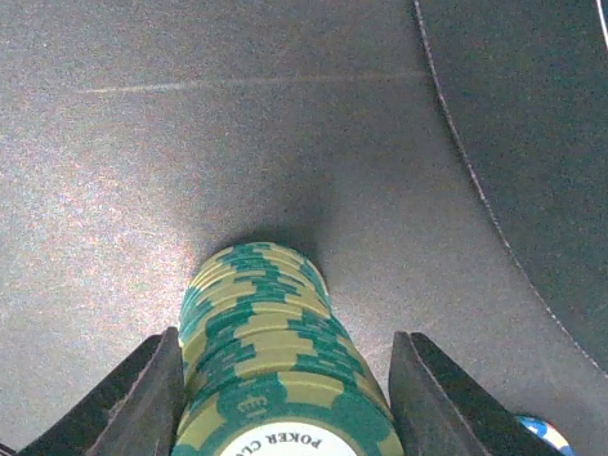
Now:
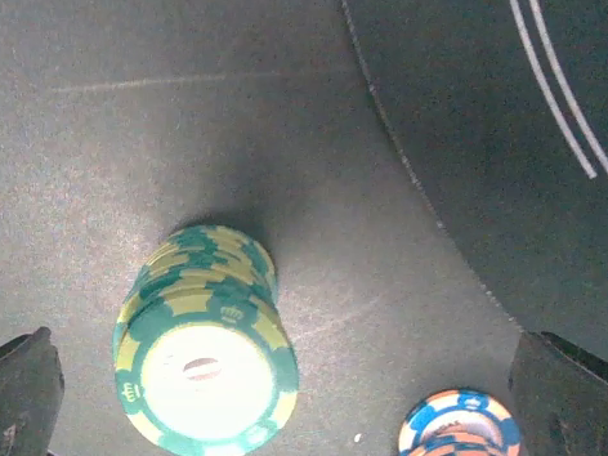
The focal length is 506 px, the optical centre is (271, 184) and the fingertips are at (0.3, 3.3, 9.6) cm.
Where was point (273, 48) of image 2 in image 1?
[336, 49]
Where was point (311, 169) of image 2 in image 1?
[370, 182]
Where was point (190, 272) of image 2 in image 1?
[263, 306]
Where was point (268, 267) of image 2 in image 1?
[323, 287]
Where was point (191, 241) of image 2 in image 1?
[248, 264]
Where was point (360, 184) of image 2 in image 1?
[422, 199]
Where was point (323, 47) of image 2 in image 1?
[391, 49]
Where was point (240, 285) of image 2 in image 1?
[320, 322]
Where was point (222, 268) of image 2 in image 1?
[295, 300]
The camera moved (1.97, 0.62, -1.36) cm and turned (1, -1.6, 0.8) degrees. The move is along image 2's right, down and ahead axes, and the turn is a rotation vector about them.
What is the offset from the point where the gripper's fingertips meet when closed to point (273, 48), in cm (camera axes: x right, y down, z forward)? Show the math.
In image 1: (336, 49)
Lens distortion: small
Without the rotation = (336, 49) rotated by (-1, 1.6, -0.8) degrees = (348, 57)
Parallax in x = 348 - 273 = 75 px
Pixels from centre = 348 - 271 = 77 px
Depth = (focal length × move right - pixels from centre × move ahead) / parallax = (506 × 1.97 - 77 × (-1.36)) / 75 = (996.82 - (-104.72)) / 75 = 1101.54 / 75 = 14.7 cm
Right of the camera = (x - centre x) × depth / focal length = (273 - 271) × 14.7 / 506 = 0.1 cm
Down from the camera = (y - centre y) × depth / focal length = (48 - 184) × 14.7 / 506 = -4.0 cm
From the fingertips = (right, down, depth) - fingertips = (0.1, -4.0, 14.7) - (0.3, 3.3, 9.6) = (-0.2, -7.3, 5.1) cm
Between the fingers? no
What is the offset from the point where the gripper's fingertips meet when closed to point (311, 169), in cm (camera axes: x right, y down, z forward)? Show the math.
In image 1: (370, 182)
Lens distortion: small
Without the rotation = (370, 182) rotated by (-1, 1.6, -0.8) degrees = (385, 189)
Parallax in x = 385 - 311 = 74 px
Pixels from centre = 385 - 271 = 114 px
Depth = (focal length × move right - pixels from centre × move ahead) / parallax = (506 × 1.97 - 114 × (-1.36)) / 74 = (996.82 - (-155.04)) / 74 = 1151.86 / 74 = 15.6 cm
Right of the camera = (x - centre x) × depth / focal length = (311 - 271) × 15.6 / 506 = 1.2 cm
Down from the camera = (y - centre y) × depth / focal length = (169 - 184) × 15.6 / 506 = -0.5 cm
From the fingertips = (right, down, depth) - fingertips = (1.2, -0.5, 15.6) - (0.3, 3.3, 9.6) = (0.9, -3.8, 6.0) cm
Between the fingers? no
